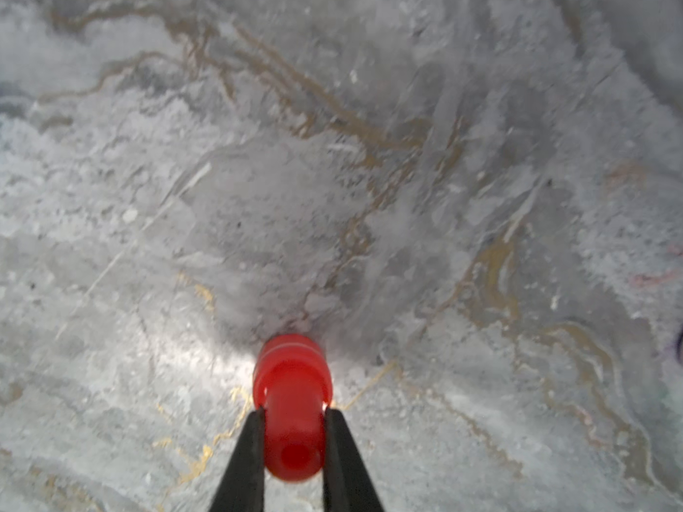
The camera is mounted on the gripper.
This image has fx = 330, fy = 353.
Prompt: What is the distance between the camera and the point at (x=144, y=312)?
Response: Around 0.101m.

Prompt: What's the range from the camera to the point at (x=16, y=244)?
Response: Estimated at 0.089m.

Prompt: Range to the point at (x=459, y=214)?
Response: It's roughly 0.112m from the lens.

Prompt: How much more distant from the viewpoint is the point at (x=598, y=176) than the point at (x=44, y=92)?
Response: 0.036m more distance.

